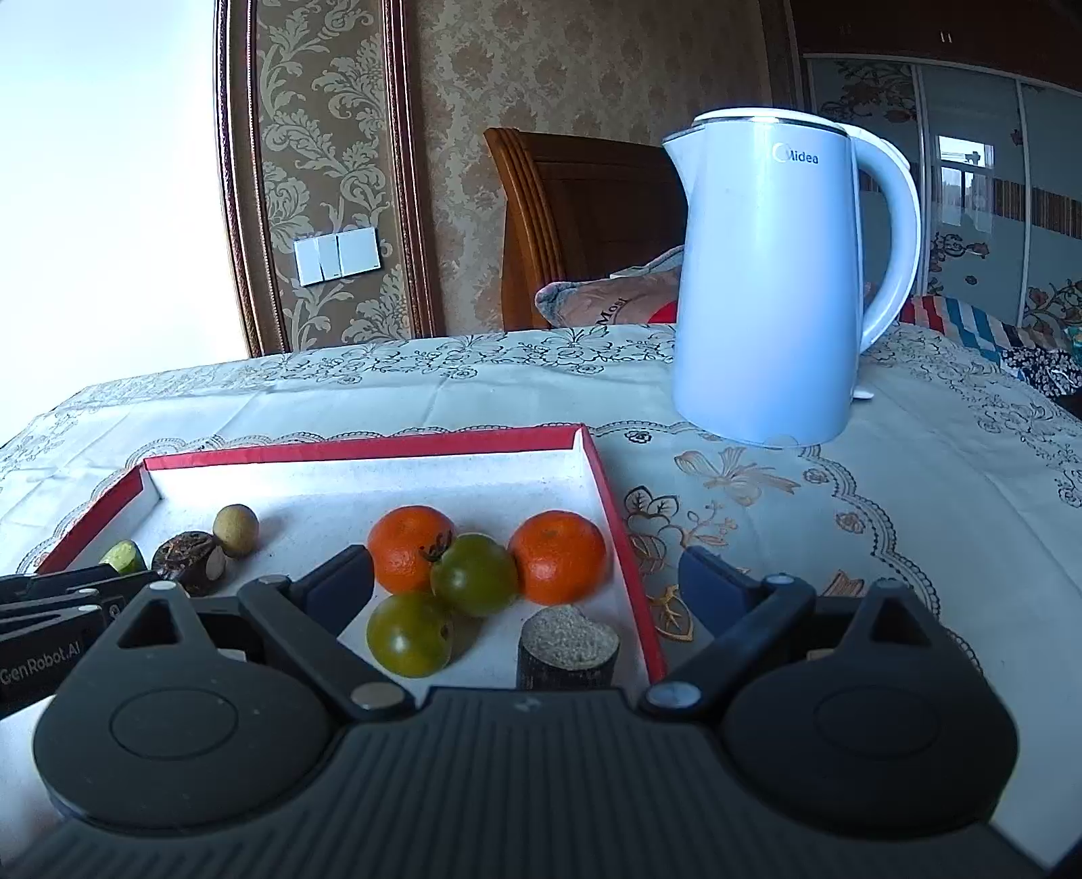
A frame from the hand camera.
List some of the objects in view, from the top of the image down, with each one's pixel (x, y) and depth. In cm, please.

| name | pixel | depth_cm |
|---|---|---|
| wooden chair | [578, 208] | 121.0 |
| white wall switch | [327, 245] | 87.9 |
| white wall switch | [358, 249] | 92.5 |
| white wall switch | [306, 251] | 85.5 |
| pink pillow | [637, 299] | 105.6 |
| light blue electric kettle | [773, 326] | 30.0 |
| white box with red rim | [311, 502] | 29.0 |
| brown round fruit | [236, 527] | 23.9 |
| light green vegetable | [125, 557] | 19.9 |
| dark cut yam piece | [194, 560] | 21.0 |
| green tomato | [477, 576] | 18.4 |
| green tomato | [409, 634] | 16.7 |
| dark cut yam piece | [560, 648] | 15.2 |

